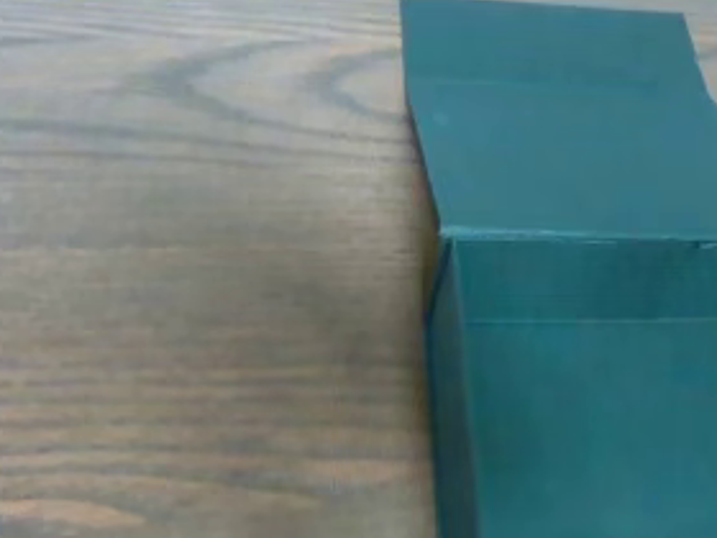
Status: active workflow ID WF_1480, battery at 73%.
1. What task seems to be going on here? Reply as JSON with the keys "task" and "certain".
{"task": "placing something into the box or closing its lid", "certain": false}
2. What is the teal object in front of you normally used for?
It is a box, normally used for storing or packaging things.
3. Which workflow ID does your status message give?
WF_1480
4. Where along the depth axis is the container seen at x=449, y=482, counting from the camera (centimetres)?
35.8
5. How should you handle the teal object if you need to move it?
Grip one of its side walls gently so the thin material doesn't bend, and avoid pulling on the flap.
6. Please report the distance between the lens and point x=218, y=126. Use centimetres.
49.2
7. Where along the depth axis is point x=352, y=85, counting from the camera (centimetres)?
51.5
